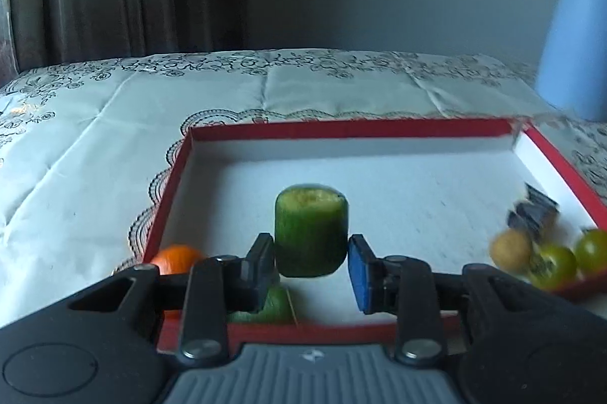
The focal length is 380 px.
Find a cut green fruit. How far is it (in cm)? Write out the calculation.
Location: (310, 214)
Edge pixels: (311, 185), (311, 276)
Size in the image = 276 - 185 = 91 px
True size ≈ 3.4 cm
Depth = focal length * true size / size in the image = 380 * 3.4 / 91 = 14.2 cm
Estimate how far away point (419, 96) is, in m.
0.461
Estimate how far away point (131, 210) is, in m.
0.261
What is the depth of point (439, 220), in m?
0.262
